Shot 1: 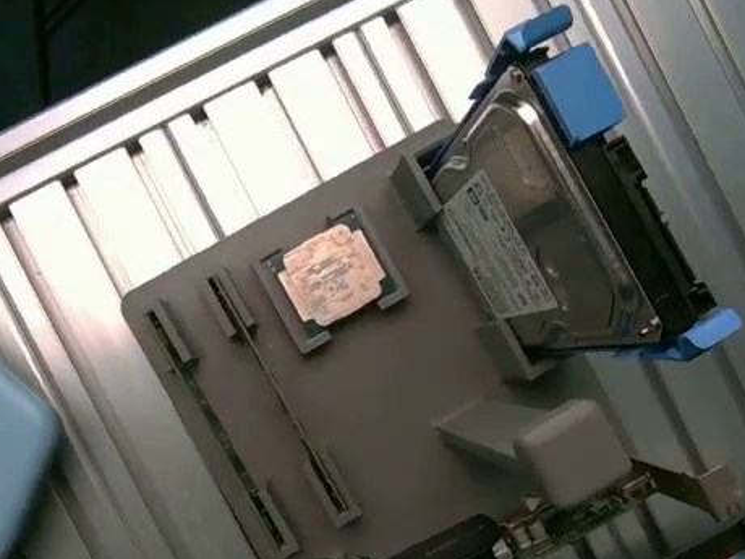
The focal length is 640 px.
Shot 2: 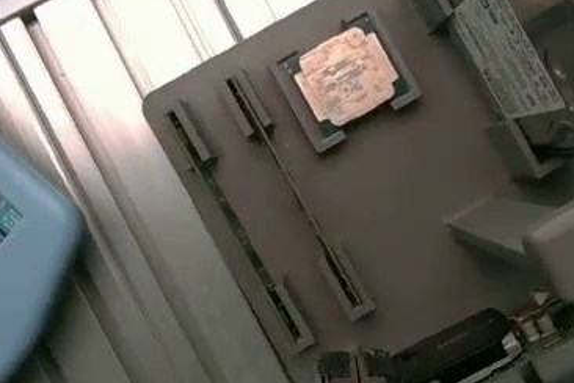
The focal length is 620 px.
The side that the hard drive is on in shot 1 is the right.
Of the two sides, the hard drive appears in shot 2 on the right.
